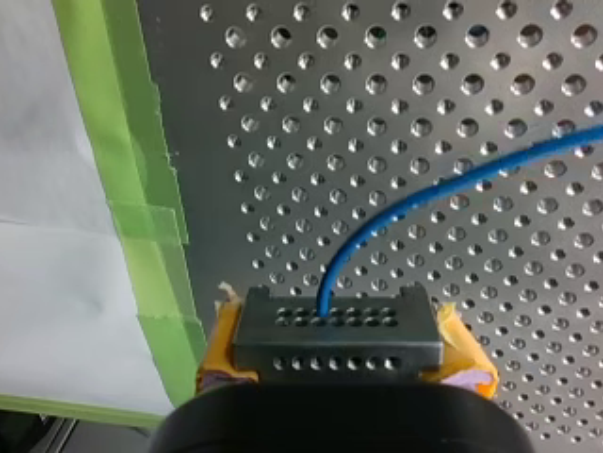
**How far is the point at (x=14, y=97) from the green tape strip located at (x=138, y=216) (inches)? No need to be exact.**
3 inches

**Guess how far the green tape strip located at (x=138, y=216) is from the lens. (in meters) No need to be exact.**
0.33 meters

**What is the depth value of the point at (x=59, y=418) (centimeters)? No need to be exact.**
101 centimeters

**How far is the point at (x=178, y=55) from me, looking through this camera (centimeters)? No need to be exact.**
26 centimeters

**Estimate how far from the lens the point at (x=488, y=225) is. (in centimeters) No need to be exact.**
28 centimeters

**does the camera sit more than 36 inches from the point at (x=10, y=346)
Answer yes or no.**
no

